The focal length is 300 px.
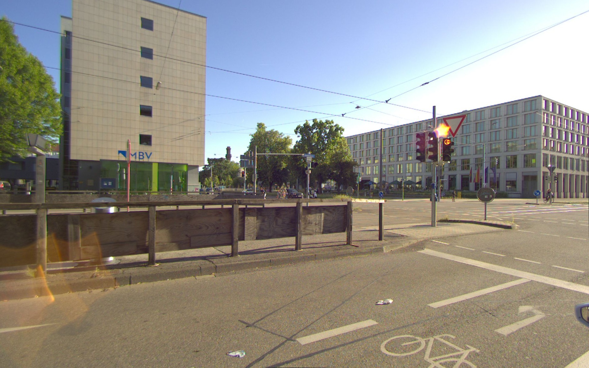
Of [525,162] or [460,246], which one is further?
[525,162]

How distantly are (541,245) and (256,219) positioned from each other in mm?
7586

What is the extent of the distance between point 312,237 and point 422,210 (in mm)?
13197

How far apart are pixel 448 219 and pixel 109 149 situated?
34.9 meters

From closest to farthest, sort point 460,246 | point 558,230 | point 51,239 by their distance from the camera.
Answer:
point 51,239 → point 460,246 → point 558,230

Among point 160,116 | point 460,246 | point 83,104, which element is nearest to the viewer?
point 460,246

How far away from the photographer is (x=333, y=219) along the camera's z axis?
7.05 meters

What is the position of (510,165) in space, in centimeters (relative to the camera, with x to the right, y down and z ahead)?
(5283, -500, 7447)

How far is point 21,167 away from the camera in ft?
181

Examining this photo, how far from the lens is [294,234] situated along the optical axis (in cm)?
647

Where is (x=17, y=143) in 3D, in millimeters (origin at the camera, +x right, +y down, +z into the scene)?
(-21939, -3247, 23776)

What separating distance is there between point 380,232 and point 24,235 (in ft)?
26.9

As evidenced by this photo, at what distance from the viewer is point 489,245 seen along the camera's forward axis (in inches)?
310

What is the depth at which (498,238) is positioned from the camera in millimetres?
8712

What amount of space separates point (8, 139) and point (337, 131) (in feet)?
176

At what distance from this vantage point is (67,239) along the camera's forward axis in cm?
446

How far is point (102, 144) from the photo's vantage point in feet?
110

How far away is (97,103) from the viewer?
1311 inches

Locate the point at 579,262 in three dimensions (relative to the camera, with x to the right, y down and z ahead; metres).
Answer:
(5.81, 1.51, 6.22)

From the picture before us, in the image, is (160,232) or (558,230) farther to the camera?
(558,230)

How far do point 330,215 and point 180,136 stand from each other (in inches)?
1377

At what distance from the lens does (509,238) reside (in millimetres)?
8959

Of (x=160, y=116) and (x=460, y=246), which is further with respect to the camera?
(x=160, y=116)
